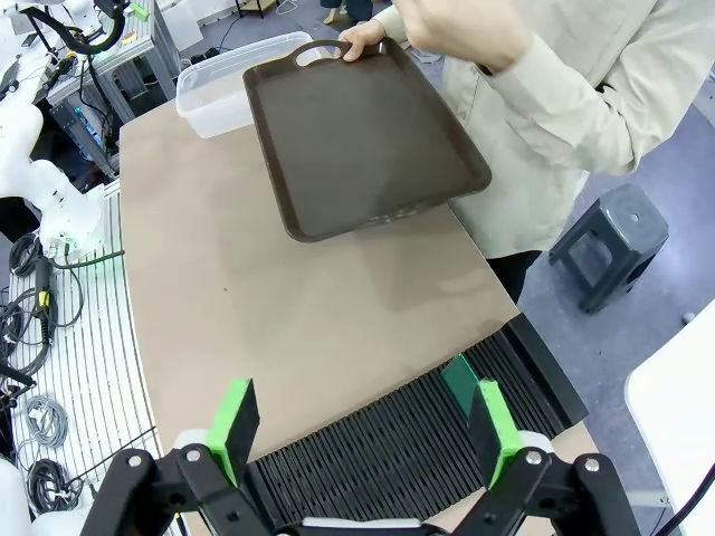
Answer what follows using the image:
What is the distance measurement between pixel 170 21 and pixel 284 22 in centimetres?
87.5

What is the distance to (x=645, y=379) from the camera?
52.0 centimetres

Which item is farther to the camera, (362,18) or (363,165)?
(362,18)

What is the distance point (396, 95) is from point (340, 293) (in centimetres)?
34.4

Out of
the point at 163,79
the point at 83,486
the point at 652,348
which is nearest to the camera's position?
the point at 83,486

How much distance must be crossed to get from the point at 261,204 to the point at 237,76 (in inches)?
15.53

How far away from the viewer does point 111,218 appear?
3.050 ft

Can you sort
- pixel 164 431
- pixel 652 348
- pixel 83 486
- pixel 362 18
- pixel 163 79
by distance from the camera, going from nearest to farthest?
pixel 164 431 < pixel 83 486 < pixel 652 348 < pixel 163 79 < pixel 362 18

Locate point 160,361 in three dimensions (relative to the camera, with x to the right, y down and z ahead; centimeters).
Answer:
(-32.9, 13.8, 60.6)

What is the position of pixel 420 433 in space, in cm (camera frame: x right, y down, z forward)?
(8.6, 21.0, 51.1)

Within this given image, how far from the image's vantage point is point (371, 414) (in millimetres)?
527

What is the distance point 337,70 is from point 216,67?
36.1cm

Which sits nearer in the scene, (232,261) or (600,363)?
(232,261)

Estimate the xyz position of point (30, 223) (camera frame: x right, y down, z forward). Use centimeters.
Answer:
(-175.4, -29.5, 162.5)

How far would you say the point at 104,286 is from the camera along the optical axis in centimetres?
83.9

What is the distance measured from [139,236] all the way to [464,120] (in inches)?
25.44

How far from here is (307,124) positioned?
1.976 ft

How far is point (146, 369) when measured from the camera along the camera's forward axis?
0.601 m

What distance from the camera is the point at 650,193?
1.674 metres

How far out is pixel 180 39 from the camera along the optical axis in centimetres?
248.4

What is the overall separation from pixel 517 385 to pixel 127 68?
8.237ft

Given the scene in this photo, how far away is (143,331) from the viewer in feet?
2.074

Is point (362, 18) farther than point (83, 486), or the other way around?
point (362, 18)
